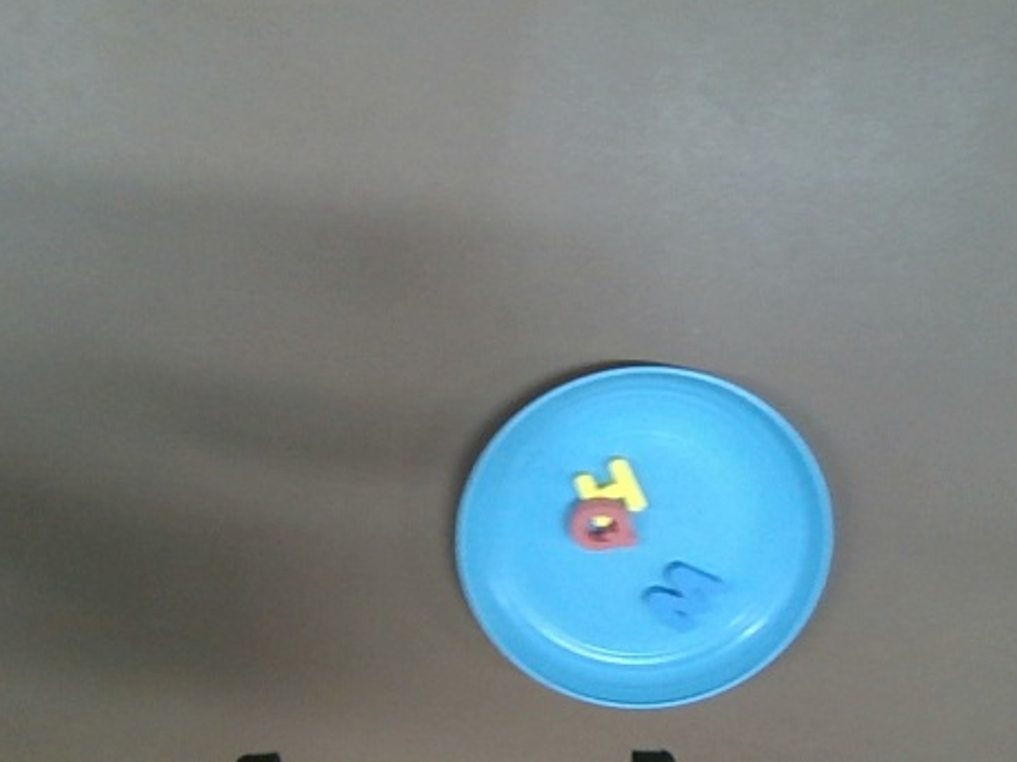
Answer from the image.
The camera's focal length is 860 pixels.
the blue plate depth (from camera) (millimeters) = 479
the blue plate physical width (millimeters) = 197
